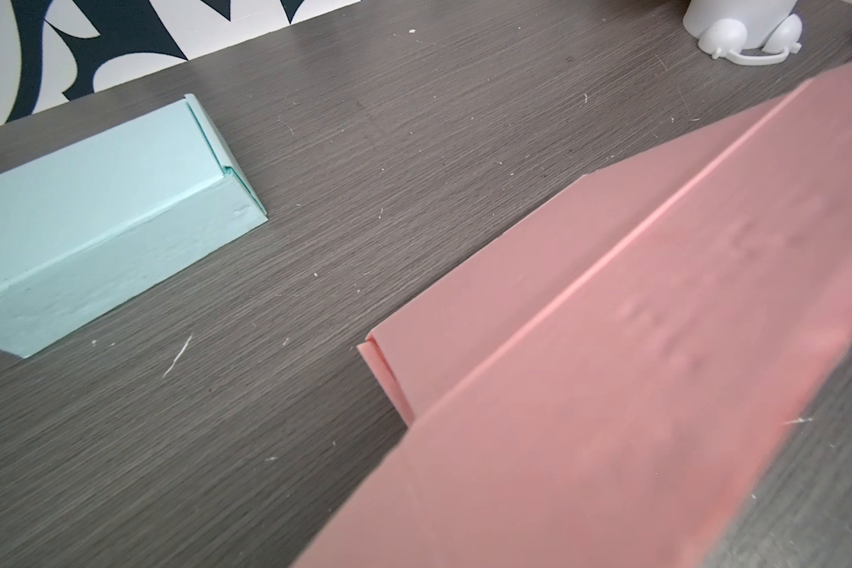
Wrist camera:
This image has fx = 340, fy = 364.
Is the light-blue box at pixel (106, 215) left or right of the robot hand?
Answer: Left, I think.
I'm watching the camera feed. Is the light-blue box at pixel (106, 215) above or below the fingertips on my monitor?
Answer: The light-blue box at pixel (106, 215) appears above the fingertips in the image.
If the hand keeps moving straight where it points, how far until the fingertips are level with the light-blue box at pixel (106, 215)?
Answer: Something like 128 millimetres.
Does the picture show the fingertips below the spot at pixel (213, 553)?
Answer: No.
